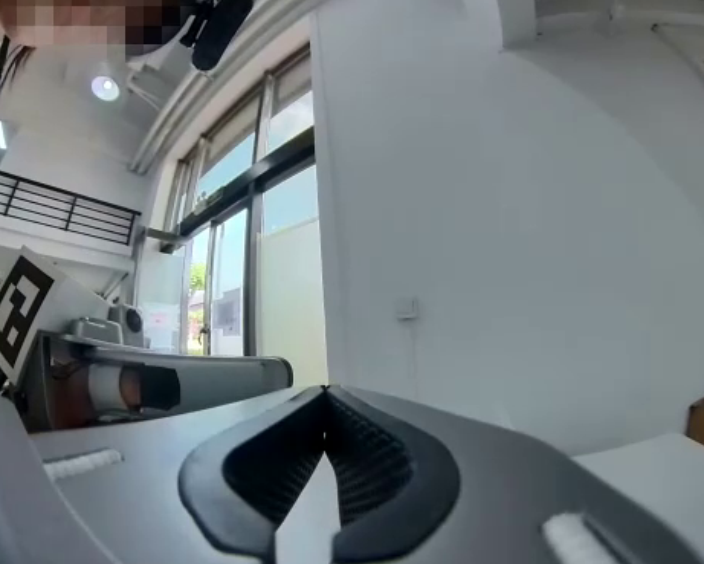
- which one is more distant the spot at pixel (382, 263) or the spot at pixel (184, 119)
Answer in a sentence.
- Of the two, the spot at pixel (382, 263) and the spot at pixel (184, 119), the farther is the spot at pixel (184, 119).
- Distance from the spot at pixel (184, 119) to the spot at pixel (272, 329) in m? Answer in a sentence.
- The distance separating the spot at pixel (272, 329) and the spot at pixel (184, 119) is roughly 4.05 metres.
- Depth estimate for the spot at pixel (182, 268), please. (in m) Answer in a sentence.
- The spot at pixel (182, 268) is at a depth of 2.59 metres.
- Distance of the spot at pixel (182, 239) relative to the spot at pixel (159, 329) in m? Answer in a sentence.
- The vector from the spot at pixel (159, 329) to the spot at pixel (182, 239) has a length of 1.26 metres.
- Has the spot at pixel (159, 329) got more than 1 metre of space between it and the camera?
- yes
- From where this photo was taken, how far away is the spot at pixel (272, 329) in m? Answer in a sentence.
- The spot at pixel (272, 329) is at a depth of 1.69 metres.
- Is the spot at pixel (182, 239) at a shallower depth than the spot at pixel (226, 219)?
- no
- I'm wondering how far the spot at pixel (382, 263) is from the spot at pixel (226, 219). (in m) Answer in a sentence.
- A string stretched from the spot at pixel (226, 219) to the spot at pixel (382, 263) would measure 2.03 metres.
